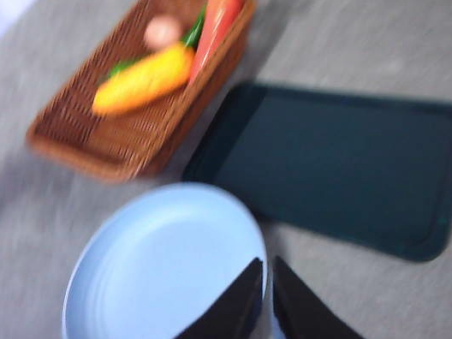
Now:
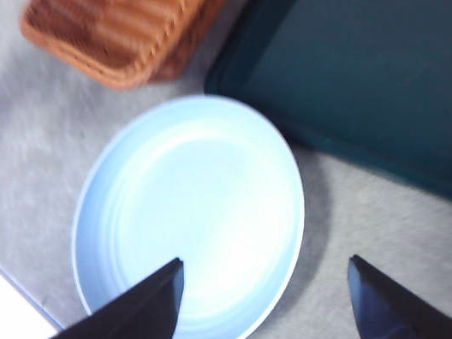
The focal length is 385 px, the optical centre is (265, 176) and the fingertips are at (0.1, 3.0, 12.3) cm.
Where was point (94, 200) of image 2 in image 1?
[85, 274]
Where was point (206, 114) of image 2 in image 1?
[184, 199]
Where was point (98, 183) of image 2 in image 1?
[89, 260]
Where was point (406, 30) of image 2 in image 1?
[334, 133]
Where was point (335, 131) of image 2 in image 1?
[288, 204]
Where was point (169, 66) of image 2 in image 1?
[153, 165]
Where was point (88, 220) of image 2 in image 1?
[78, 291]
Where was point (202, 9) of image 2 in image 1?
[179, 124]
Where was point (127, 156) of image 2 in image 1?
[114, 237]
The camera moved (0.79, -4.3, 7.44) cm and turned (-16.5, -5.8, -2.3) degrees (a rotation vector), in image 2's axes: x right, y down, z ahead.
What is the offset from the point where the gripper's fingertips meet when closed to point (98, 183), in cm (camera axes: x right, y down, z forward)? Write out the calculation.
Same point in image 1: (89, 260)
Lens distortion: small
With the camera's turn undone = (89, 260) rotated by (16.5, 5.8, 2.3) degrees = (136, 141)
Shift in y = 141 − 183 = -42 px
Pixels from centre = 141 − 176 = -35 px
Depth = (focal length × move down − pixels from centre × move ahead) ÷ shift = (385 × (-4.3) − (-35) × 7.44) ÷ (-42) = (-1655.5 − (-260.4)) ÷ (-42) = -1395.1 ÷ (-42) = 33.2 cm
Right of the camera ≈ -14.3 cm
Down from the camera ≈ 0.7 cm
From the fingertips = (right, down, depth) − fingertips = (-14.3, 0.7, 33.2) − (0.1, 3.0, 12.3) = (-14.4, -2.3, 20.9) cm
Is that point where the fingertips would close? no
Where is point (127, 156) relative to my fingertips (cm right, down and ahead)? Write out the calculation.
Same point in image 1: (114, 237)
Lens distortion: small
With the camera's turn undone = (114, 237) rotated by (16.5, 5.8, 2.3) degrees = (158, 120)
Shift in y = 120 − 156 = -36 px
Pixels from centre = 120 − 176 = -56 px
Depth = (focal length × move down − pixels from centre × move ahead) ÷ shift = (385 × (-4.3) − (-56) × 7.44) ÷ (-36) = (-1655.5 − (-416.64)) ÷ (-36) = -1238.86 ÷ (-36) = 34.4 cm
Right of the camera = (x − centre x) × depth ÷ focal length = (127 − 265) × 34.4 ÷ 385 = -12.3 cm
Down from the camera = (y − centre y) × depth ÷ focal length = (156 − 176) × 34.4 ÷ 385 = -1.8 cm
From the fingertips = (right, down, depth) − fingertips = (-12.3, -1.8, 34.4) − (0.1, 3.0, 12.3) = (-12.4, -4.8, 22.1) cm
Is that point where the fingertips would close? no
